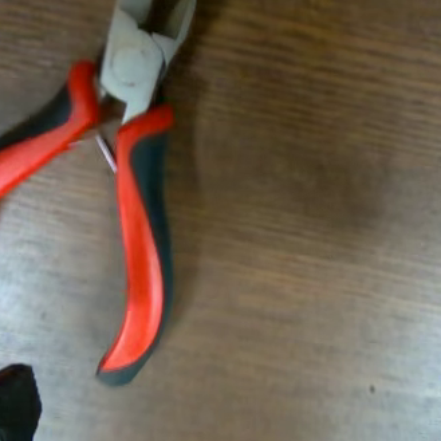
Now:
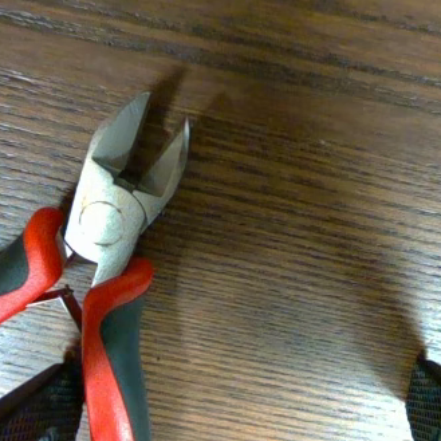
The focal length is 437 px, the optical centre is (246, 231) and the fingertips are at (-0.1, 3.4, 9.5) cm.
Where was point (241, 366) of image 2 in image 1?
[249, 212]
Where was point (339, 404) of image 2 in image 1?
[336, 247]
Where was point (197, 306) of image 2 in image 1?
[211, 155]
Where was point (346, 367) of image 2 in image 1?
[339, 212]
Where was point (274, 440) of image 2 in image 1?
[280, 282]
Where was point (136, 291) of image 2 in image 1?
[159, 127]
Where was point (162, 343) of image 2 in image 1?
[181, 191]
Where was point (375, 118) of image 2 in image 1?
out of view
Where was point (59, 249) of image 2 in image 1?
[95, 92]
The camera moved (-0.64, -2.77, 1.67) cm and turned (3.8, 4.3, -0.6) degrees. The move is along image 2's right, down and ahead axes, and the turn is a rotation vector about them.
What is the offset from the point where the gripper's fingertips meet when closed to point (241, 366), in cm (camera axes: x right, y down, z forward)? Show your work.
Match in image 1: (249, 212)
Lens distortion: small
With the camera's turn undone = (249, 212) rotated by (-3.8, -4.3, 0.6) degrees = (216, 241)
Disparity in y = 241 − 366 = -125 px
Pixels from centre = 241 − 231 = 10 px
Depth = (focal length × move down − pixels from centre × move ahead) / disparity = (437 × (-2.77) − 10 × 1.67) / (-125) = (-1210.49 − 16.7) / (-125) = -1227.19 / (-125) = 9.8 cm
Right of the camera = (x − centre x) × depth / focal length = (241 − 246) × 9.8 / 437 = -0.1 cm
Down from the camera = (y − centre y) × depth / focal length = (366 − 231) × 9.8 / 437 = 3.0 cm
From the fingertips = (right, down, depth) − fingertips = (-0.1, 3.0, 9.8) − (-0.1, 3.4, 9.5) = (0.0, -0.4, 0.3) cm
Is that point where the fingertips would close? yes
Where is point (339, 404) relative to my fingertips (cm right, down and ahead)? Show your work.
Match in image 1: (336, 247)
Lens distortion: small
With the camera's turn undone = (336, 247) rotated by (-3.8, -4.3, 0.6) degrees = (302, 277)
Disparity in y = 277 − 404 = -127 px
Pixels from centre = 277 − 231 = 46 px
Depth = (focal length × move down − pixels from centre × move ahead) / disparity = (437 × (-2.77) − 46 × 1.67) / (-127) = (-1210.49 − 76.82) / (-127) = -1287.31 / (-127) = 10.1 cm
Right of the camera = (x − centre x) × depth / focal length = (339 − 246) × 10.1 / 437 = 2.1 cm
Down from the camera = (y − centre y) × depth / focal length = (404 − 231) × 10.1 / 437 = 4.0 cm
From the fingertips = (right, down, depth) − fingertips = (2.1, 4.0, 10.1) − (-0.1, 3.4, 9.5) = (2.2, 0.6, 0.6) cm
Is that point where the fingertips would close? maybe
